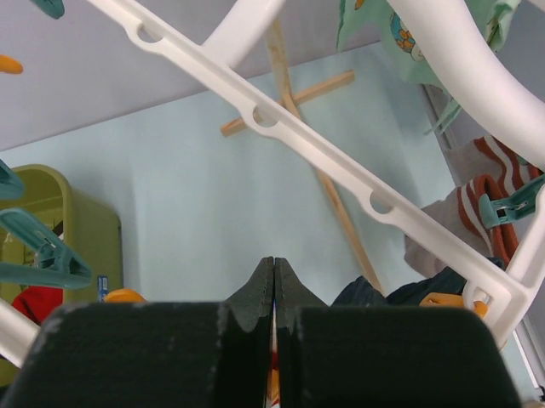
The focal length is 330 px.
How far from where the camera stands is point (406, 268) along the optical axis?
0.533m

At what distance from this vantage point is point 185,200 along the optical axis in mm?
611

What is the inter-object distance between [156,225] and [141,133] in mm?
191

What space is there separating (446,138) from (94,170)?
26.42 inches

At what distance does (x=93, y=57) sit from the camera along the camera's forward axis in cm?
52.9

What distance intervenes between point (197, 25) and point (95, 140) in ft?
1.056

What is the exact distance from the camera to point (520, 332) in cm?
51.2

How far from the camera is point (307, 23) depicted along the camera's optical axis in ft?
1.856

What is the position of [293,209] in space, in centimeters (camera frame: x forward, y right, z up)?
(58.2, 2.3, -1.8)

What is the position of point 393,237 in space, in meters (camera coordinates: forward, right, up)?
(0.549, 0.190, -0.064)

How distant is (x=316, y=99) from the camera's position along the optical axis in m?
0.623

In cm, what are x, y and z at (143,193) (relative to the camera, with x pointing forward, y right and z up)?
(62.1, -26.0, 1.1)

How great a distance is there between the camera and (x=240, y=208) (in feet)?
1.954

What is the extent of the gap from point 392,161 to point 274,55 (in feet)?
0.882

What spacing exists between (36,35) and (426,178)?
64.6cm

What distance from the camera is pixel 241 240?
0.584 metres

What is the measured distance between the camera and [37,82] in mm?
547

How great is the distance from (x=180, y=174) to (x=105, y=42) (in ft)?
0.803
